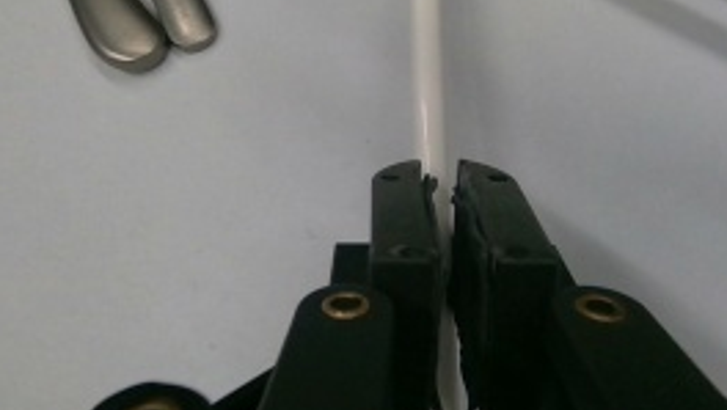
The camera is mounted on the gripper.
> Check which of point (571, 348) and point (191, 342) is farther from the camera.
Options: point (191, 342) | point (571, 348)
point (191, 342)
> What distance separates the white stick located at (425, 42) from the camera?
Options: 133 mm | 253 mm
133 mm
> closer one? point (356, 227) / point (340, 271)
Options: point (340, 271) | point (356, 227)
point (340, 271)
